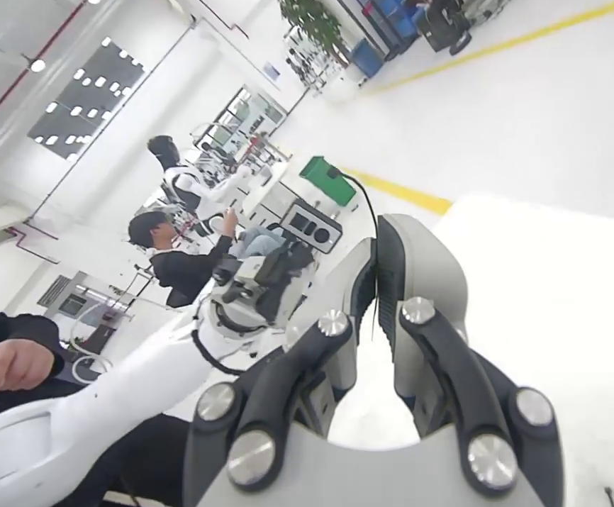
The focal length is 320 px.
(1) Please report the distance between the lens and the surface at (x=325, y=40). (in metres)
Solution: ~4.852 m.
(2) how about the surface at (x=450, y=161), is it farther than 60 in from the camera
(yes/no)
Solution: Yes.
